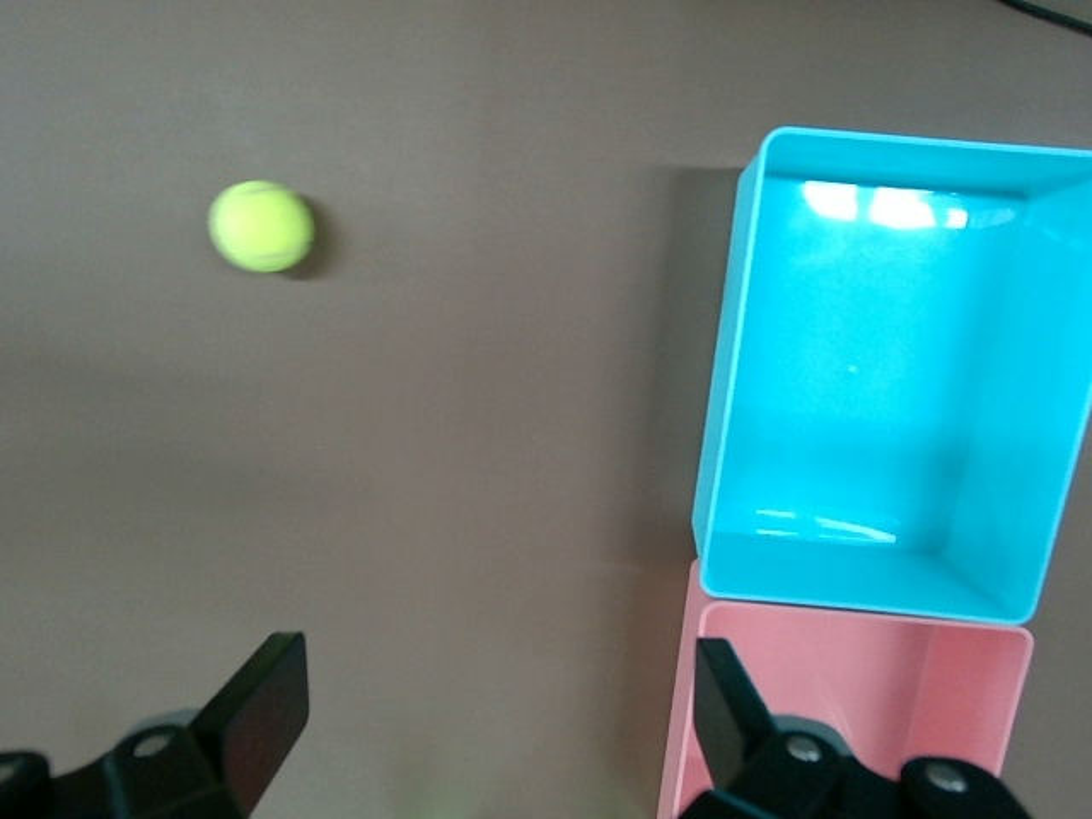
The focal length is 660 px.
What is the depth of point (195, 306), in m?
0.552
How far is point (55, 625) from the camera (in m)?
0.622
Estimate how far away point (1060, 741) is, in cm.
59.8
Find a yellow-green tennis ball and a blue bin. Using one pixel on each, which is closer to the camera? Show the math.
Yellow-green tennis ball: pixel (260, 222), depth ≈ 48.3 cm
Blue bin: pixel (896, 418), depth ≈ 54.5 cm
Depths: 48.3 < 54.5
Closer to the camera: yellow-green tennis ball
